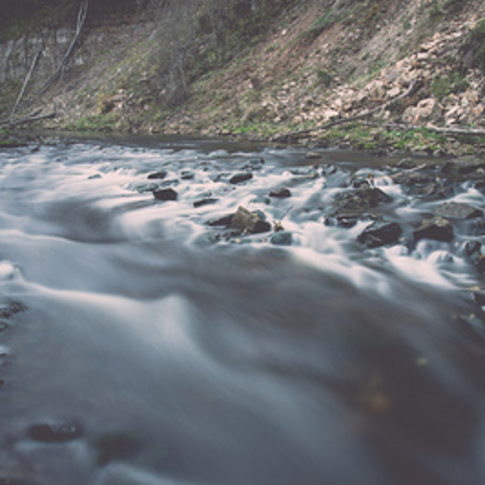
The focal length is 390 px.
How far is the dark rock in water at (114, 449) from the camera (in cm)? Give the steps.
Opposite edges: (96, 457), (140, 444)
True span: about 23.2 cm
Span in the image = sqrt((140 - 96)^2 + (457 - 444)^2) = 46 px
Distance = focal length * true span / span in the image = 390 * 23.2 / 46 = 196.7 cm
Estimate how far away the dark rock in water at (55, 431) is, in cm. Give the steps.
Opposite edges: (26, 433), (83, 433)
True span: about 28.9 cm
Span in the image = 83 - 26 = 57 px
Distance = focal length * true span / span in the image = 390 * 28.9 / 57 = 197.7 cm
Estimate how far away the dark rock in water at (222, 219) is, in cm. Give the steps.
Opposite edges: (207, 224), (233, 215)
True span: about 37.8 cm
Span in the image = sqrt((233 - 207)^2 + (224 - 215)^2) = 28 px
Distance = focal length * true span / span in the image = 390 * 37.8 / 28 = 526.5 cm
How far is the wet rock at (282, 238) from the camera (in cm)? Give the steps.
Opposite edges: (268, 239), (293, 239)
True span: about 28.4 cm
Span in the image = 293 - 268 = 25 px
Distance = focal length * true span / span in the image = 390 * 28.4 / 25 = 443.0 cm
